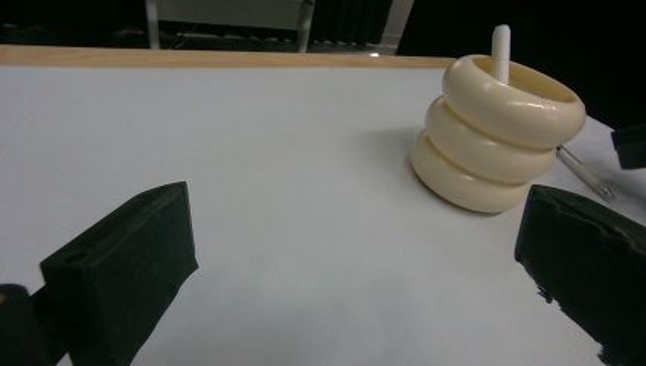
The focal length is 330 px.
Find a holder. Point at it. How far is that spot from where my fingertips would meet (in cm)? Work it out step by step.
Where the fingertips would meet: at (351, 205), depth ≈ 11.4 cm
Holder: at (494, 144), depth ≈ 23.1 cm
Forward = object depth - fingertip depth = 23.1 - 11.4 = 11.7 cm
Right of the fingertips ≈ 11.1 cm
Down from the fingertips ≈ -3.5 cm
Total distance = sqrt(forward^2 + right^2 + down^2) = sqrt(11.7^2 + 11.1^2 + (-3.5)^2) = 16.5 cm
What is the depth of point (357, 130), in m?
0.332
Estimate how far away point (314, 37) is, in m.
2.301
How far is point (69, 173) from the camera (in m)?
0.208
